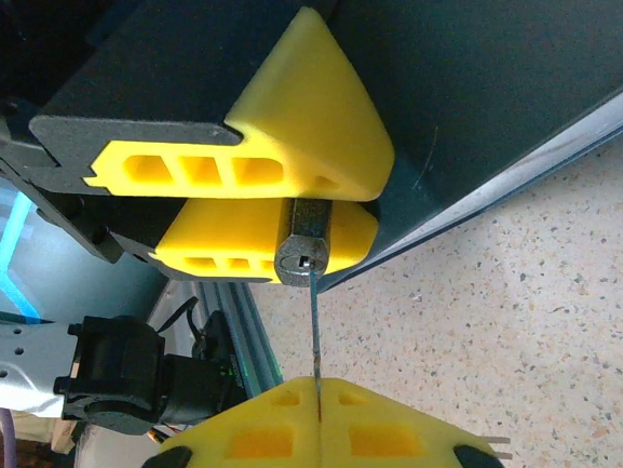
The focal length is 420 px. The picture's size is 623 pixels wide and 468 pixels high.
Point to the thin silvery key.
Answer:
[315,336]

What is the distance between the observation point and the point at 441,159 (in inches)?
4.01

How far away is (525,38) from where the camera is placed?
8.1 cm

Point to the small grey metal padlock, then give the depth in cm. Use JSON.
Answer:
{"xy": [305, 248], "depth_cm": 10.2}

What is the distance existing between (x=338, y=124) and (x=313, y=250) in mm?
30

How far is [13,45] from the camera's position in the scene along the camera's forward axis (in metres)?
0.091

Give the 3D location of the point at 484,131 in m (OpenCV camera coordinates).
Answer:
(0.037, -0.022, 0.091)

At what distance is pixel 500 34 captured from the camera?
85mm

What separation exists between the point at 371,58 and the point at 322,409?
86mm

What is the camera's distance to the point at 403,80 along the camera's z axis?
10.5 centimetres

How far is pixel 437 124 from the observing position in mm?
101

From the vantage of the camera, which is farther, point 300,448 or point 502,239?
point 502,239

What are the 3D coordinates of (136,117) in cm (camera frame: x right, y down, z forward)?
(-3.3, -2.2, 7.9)

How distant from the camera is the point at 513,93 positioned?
0.085 m

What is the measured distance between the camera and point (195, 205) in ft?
0.413

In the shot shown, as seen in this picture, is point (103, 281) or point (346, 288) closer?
point (346, 288)

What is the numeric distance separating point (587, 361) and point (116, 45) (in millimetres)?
210

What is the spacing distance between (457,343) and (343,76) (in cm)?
18.9

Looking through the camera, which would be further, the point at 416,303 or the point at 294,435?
the point at 416,303
